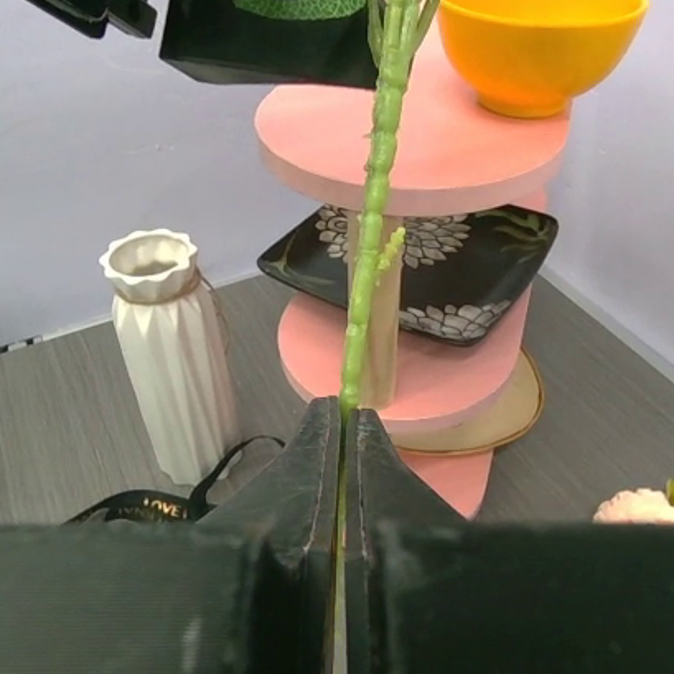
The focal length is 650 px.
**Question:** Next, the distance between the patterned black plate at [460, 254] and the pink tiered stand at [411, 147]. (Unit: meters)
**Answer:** 0.205

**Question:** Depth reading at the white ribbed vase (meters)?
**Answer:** 0.501

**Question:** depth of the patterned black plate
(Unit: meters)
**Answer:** 0.531

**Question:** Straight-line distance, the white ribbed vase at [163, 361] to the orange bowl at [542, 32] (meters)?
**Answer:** 0.348

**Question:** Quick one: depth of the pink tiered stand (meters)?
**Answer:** 0.337

